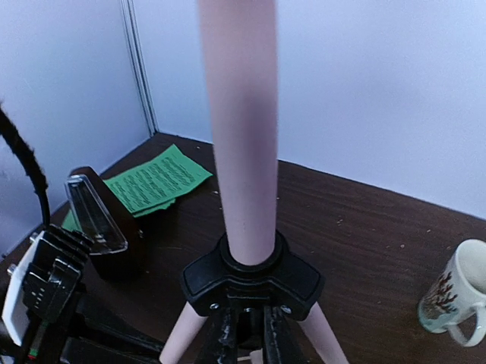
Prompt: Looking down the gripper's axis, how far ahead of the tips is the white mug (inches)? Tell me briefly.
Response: Approximately 3.3 in.

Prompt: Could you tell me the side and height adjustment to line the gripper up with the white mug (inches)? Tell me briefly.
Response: Translate 10.2 in right and 5.3 in down.

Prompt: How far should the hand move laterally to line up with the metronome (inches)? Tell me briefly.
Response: Close to 8.7 in left.

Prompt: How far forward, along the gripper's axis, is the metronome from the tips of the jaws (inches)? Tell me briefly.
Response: Close to 9.2 in.

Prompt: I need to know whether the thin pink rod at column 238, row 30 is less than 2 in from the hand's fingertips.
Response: No

